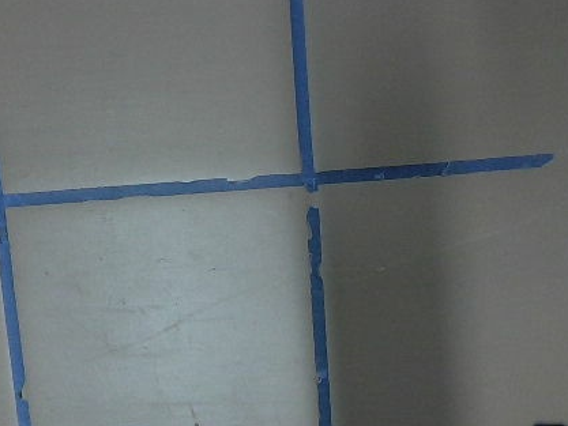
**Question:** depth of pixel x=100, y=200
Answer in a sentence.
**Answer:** I'd estimate 48.6 centimetres.

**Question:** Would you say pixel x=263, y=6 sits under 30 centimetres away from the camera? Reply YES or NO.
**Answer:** NO

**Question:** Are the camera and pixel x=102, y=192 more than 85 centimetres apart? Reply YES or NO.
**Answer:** NO

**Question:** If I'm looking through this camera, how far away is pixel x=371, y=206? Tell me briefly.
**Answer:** Depth: 48.7 centimetres.

